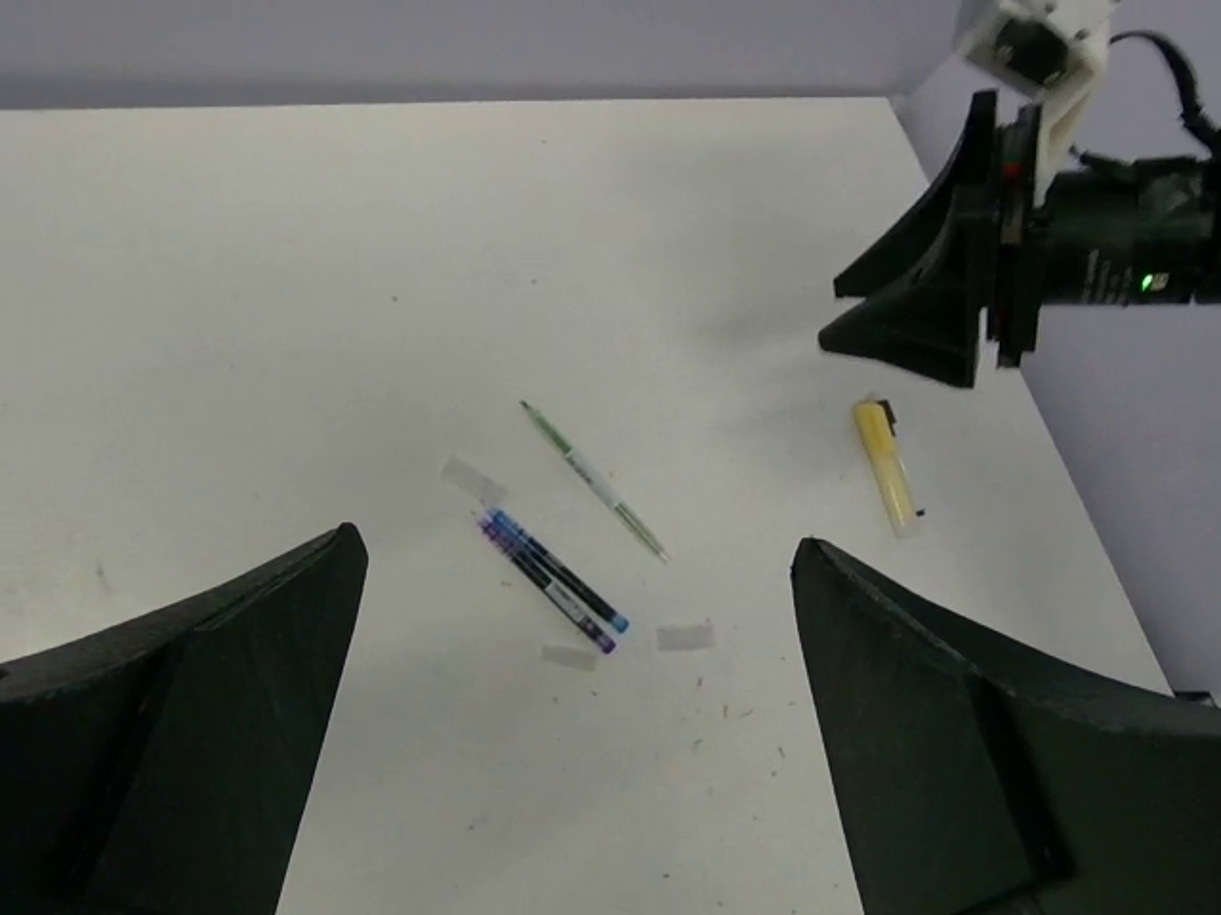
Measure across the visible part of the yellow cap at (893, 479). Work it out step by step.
Actual span ≈ 11.2 cm
Endpoints: (867, 398), (909, 525)
Span in pixels = √((909 - 867)² + (525 - 398)²) = 134 px
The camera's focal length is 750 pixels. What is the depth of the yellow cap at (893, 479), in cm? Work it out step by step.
Depth = focal length × actual span / span in pixels = 750 × 11.2 / 134 = 62.7 cm
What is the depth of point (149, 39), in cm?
40.5
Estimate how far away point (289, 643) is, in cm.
11.5
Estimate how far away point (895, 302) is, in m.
0.340
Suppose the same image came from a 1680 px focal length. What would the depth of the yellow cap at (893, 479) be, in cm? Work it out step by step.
Depth = focal length × actual span / span in pixels = 1680 × 11.2 / 134 = 140.4 cm
